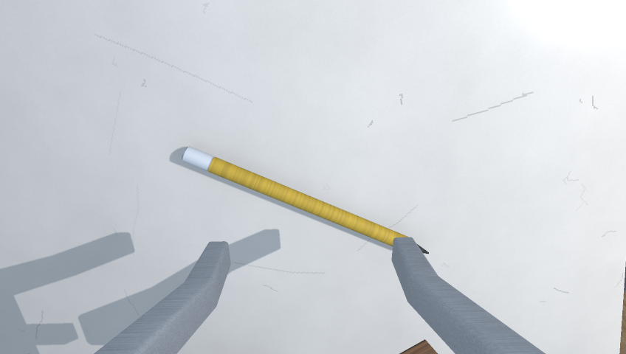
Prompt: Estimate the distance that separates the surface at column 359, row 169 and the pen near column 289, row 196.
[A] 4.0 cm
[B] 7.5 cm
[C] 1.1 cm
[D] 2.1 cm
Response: [A]

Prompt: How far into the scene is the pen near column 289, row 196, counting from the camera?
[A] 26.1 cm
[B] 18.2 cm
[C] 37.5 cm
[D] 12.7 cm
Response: [B]

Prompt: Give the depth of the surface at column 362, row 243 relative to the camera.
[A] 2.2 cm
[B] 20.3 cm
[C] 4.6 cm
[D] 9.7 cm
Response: [B]

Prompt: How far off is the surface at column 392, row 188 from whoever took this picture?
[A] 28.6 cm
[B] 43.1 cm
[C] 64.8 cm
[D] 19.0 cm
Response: [D]

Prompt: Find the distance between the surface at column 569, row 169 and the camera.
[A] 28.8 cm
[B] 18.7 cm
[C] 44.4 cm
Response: [B]

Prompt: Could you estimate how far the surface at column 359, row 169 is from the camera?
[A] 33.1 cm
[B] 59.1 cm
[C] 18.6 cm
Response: [C]

